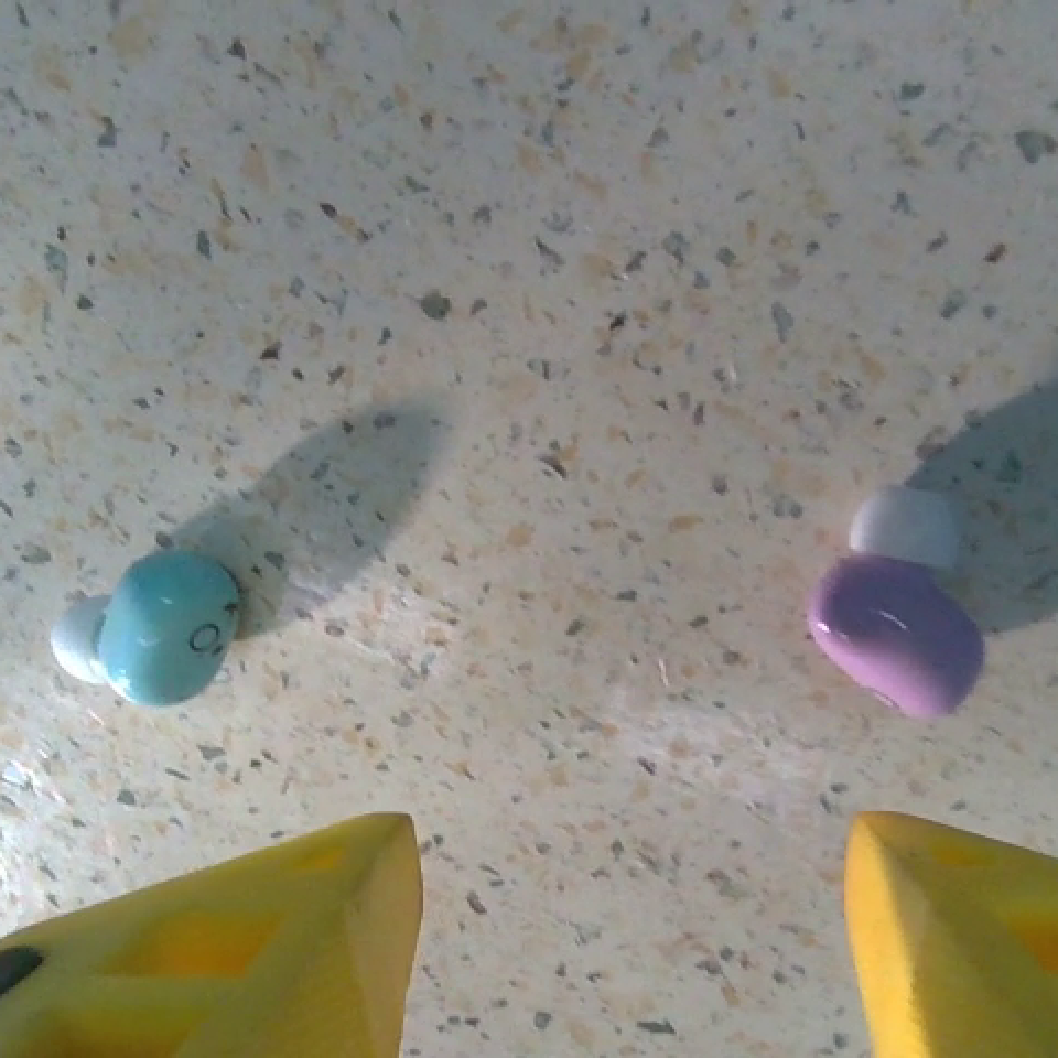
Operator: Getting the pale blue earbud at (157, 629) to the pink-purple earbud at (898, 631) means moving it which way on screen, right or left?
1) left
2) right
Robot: 2) right
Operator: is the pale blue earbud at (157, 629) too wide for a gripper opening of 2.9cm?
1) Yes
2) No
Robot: 2) No
